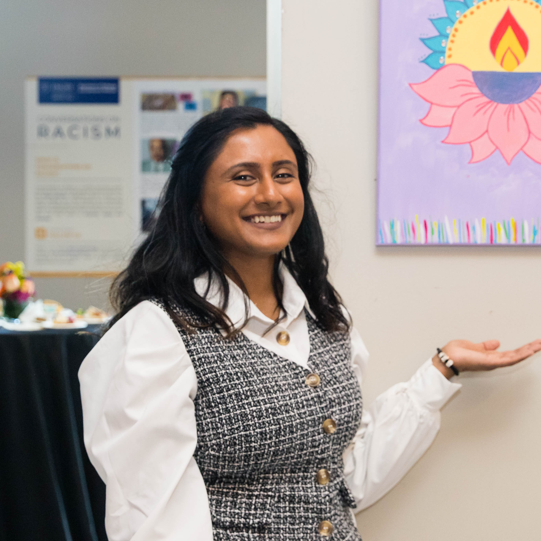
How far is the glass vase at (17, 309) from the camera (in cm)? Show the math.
Endpoints: (3, 303), (28, 303)
Physical size ≈ 11.2 cm
Apparent size = 28 − 3 = 25 px
Focal length ≈ 670 px
Distance from the camera = focal length × physical size ÷ apparent size = 670 × 11.2 ÷ 25 = 300.2 cm
